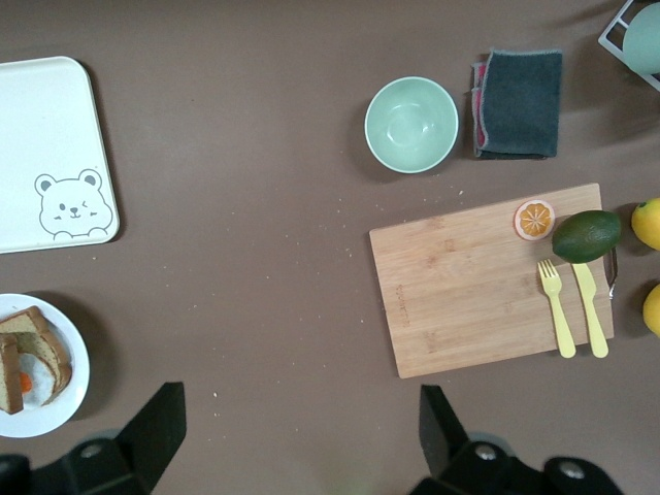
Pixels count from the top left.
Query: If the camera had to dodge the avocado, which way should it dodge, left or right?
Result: left
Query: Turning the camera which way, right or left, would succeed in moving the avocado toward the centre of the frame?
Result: right
